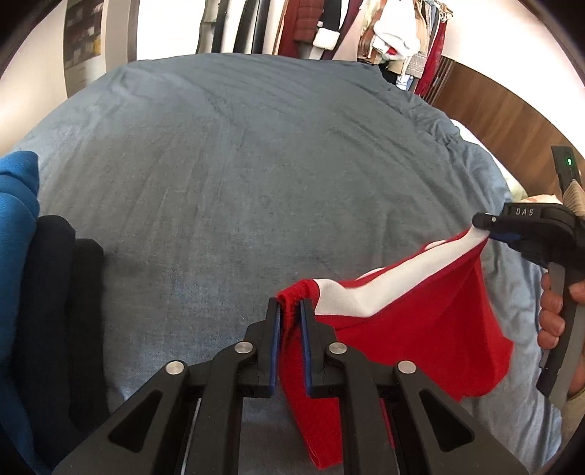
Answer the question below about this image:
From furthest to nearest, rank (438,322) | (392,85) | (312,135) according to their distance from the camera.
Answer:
1. (392,85)
2. (312,135)
3. (438,322)

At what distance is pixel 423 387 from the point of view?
0.050 meters

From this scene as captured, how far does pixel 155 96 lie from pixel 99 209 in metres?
0.380

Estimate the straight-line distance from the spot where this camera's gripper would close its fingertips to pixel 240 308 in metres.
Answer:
0.051

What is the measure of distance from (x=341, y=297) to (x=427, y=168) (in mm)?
404

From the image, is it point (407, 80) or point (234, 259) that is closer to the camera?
point (234, 259)

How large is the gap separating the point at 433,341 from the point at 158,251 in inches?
10.21

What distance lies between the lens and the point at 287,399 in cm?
13.2

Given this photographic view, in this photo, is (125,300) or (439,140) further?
(439,140)

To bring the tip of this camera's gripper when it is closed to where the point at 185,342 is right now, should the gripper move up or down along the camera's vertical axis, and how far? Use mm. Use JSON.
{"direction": "down", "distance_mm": 33}

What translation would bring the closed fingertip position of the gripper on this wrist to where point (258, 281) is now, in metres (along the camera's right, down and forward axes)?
(-0.025, -0.008, 0.049)

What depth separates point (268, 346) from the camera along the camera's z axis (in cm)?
7.8

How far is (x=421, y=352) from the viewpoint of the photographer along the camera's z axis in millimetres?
157

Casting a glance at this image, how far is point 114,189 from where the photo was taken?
0.634 feet

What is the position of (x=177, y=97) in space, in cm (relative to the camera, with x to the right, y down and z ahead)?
(-24.3, -32.5, 36.2)

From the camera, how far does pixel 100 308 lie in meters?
0.132

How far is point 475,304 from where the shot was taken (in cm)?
17.0

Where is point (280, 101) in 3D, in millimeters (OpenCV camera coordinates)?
(-20, -320, 415)

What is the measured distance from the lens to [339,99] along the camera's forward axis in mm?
518

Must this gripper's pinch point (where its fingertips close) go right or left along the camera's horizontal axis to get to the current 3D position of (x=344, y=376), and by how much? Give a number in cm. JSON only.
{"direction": "right", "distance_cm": 1.7}

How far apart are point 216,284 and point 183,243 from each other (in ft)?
0.163

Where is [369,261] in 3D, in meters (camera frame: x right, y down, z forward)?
(0.078, 0.013, 0.213)

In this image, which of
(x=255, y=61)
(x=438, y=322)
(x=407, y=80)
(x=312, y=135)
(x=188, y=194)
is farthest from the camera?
(x=407, y=80)

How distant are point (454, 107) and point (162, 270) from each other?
1.489 meters

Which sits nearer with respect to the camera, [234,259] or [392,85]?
[234,259]

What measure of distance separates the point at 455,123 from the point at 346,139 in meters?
0.794

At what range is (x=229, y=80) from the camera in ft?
1.532
